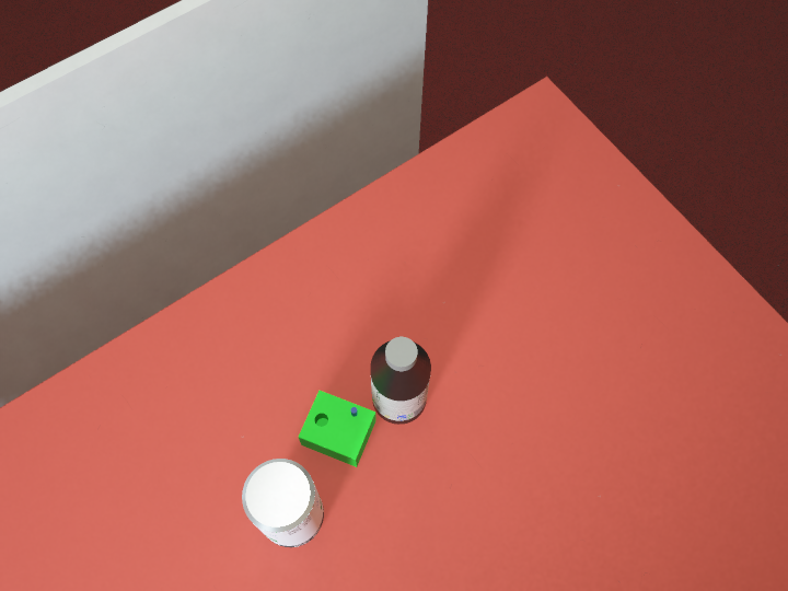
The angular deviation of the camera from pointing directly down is 24 deg.
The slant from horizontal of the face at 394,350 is 0 deg.
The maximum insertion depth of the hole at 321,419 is 20mm.
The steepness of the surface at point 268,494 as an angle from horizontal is 0 deg.
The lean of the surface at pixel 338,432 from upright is 90 deg.
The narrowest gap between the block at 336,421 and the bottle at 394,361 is 6mm.
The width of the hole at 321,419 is 14mm.
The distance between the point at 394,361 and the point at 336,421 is 130mm.
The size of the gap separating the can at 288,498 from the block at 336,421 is 37mm.
